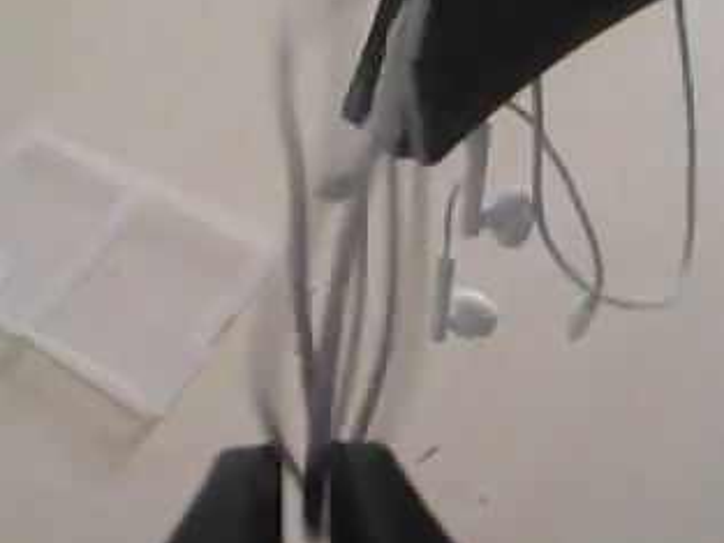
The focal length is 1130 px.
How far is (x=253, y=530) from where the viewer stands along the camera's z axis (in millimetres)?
97

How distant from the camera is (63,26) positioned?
27.91 inches

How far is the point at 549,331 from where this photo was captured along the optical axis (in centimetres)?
54.2

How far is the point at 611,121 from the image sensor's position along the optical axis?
0.60 metres

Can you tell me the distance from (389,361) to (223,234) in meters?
0.12

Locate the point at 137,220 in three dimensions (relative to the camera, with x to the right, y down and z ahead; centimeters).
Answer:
(-12.2, -2.8, 61.4)

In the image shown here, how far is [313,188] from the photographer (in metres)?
0.60

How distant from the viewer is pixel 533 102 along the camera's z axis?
611mm

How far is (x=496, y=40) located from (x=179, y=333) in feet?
1.23

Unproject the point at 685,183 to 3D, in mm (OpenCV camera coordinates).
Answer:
(159, -44, 574)

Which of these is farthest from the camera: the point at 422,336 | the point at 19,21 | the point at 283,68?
the point at 19,21

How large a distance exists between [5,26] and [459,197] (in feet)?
1.09

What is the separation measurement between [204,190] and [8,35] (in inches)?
7.85

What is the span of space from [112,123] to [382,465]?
0.58 metres

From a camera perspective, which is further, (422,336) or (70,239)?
(70,239)

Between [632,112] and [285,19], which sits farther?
[285,19]

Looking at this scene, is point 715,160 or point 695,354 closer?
point 695,354

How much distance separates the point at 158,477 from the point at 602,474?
7.89 inches

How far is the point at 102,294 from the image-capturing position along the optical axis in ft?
1.94

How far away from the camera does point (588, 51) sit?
0.63 m

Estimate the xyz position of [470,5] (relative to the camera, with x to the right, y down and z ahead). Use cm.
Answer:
(2.1, -5.1, 22.0)

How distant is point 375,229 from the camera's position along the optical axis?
0.59m

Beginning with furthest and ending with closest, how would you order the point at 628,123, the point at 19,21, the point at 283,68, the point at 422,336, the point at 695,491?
the point at 19,21, the point at 283,68, the point at 628,123, the point at 422,336, the point at 695,491
